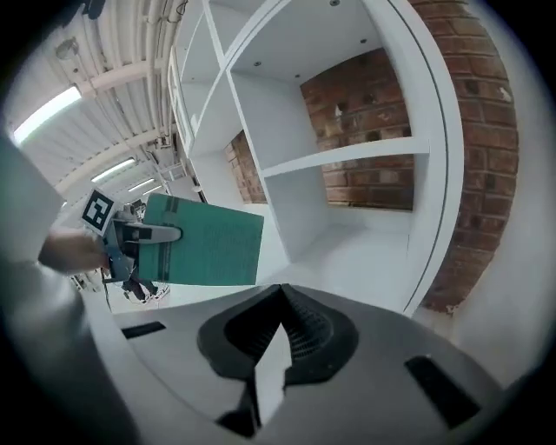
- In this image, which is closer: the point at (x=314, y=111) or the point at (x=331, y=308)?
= point at (x=331, y=308)
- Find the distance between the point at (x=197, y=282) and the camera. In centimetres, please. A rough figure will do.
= 24
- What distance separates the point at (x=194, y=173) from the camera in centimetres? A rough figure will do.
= 226
